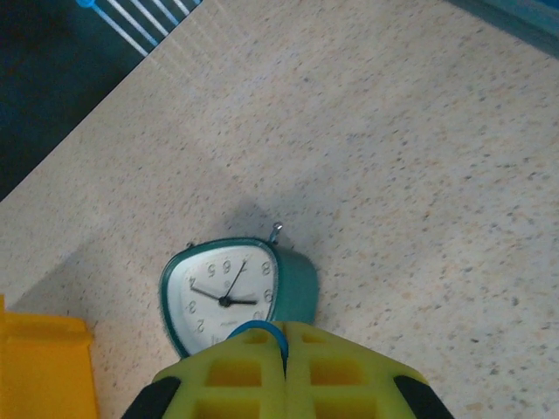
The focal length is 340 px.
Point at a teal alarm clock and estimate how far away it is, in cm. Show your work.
Location: (222, 284)
Endpoints: (162, 307), (314, 267)
Size in pixels = √((314 - 162)² + (307 - 267)²) = 157 px
Real size ≈ 9.6 cm
Depth = focal length × real size / size in pixels = 340 × 9.6 / 157 = 20.8 cm
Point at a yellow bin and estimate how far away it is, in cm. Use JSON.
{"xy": [45, 362], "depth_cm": 25.6}
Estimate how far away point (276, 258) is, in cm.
17.9
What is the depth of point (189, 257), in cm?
21.0
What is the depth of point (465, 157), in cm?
20.8
